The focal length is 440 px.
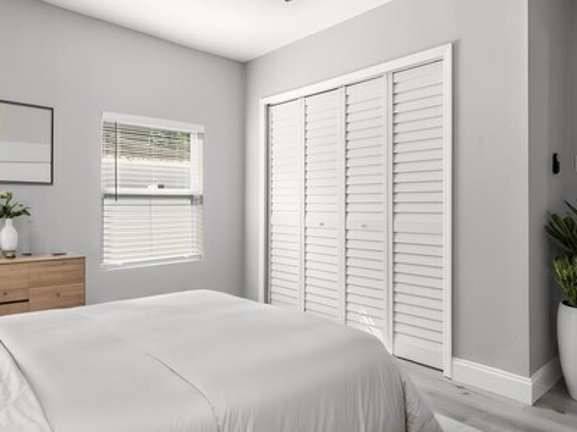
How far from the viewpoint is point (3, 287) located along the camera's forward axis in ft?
9.64

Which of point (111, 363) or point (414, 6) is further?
point (414, 6)

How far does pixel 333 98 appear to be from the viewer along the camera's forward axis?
3872mm

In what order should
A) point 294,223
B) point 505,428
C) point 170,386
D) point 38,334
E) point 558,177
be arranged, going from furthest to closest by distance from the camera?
point 294,223 > point 558,177 > point 505,428 > point 38,334 > point 170,386

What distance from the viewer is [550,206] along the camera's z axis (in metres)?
2.86

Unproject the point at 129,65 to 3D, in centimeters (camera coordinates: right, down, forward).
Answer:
(-141, -134, 389)

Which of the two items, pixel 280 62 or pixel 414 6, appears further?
pixel 280 62

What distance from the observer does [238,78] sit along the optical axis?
15.6ft

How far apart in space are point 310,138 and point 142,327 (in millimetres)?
2544

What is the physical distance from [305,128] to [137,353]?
9.44 feet

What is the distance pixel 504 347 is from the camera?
2736 mm

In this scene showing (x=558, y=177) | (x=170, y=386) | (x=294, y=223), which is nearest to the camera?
(x=170, y=386)

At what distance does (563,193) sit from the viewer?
120 inches

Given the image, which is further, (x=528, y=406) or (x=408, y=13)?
(x=408, y=13)

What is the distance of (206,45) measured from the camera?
13.9 ft

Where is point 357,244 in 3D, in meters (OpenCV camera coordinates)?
(0.57, 0.23, 3.69)

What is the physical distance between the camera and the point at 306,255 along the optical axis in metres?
4.19

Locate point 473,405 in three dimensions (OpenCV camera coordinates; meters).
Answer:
(1.09, 1.11, 2.60)

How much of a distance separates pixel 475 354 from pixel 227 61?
3606 mm

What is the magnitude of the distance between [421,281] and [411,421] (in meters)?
1.35

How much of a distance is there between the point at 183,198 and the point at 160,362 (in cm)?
288

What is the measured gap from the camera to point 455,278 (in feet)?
9.74

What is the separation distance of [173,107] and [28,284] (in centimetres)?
202
